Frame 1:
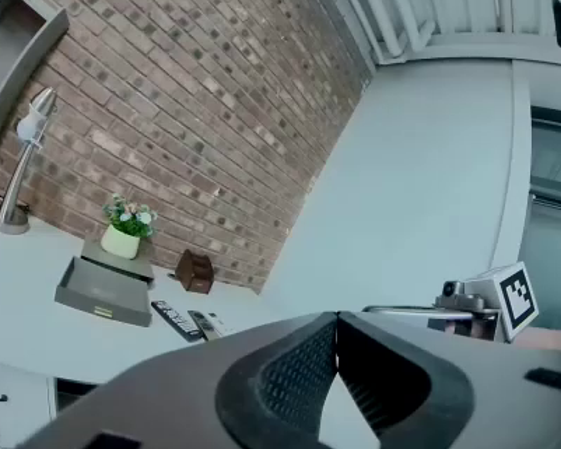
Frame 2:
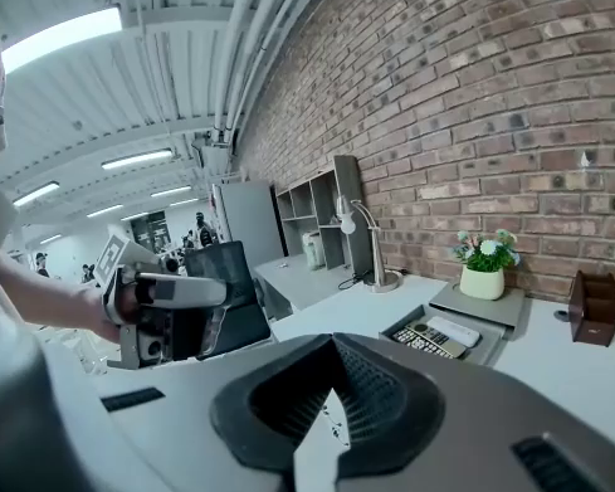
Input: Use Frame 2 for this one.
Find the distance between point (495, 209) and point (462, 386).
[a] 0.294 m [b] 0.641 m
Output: b
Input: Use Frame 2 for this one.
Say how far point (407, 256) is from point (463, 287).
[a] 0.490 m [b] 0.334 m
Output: b
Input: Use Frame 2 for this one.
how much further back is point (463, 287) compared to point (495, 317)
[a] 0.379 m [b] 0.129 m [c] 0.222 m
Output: b
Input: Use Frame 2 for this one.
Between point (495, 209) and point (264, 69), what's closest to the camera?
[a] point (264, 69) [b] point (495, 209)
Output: b
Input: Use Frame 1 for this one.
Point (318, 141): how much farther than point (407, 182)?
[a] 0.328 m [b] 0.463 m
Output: a
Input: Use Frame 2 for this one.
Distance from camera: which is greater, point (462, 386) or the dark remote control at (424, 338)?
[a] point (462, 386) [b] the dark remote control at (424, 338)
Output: b
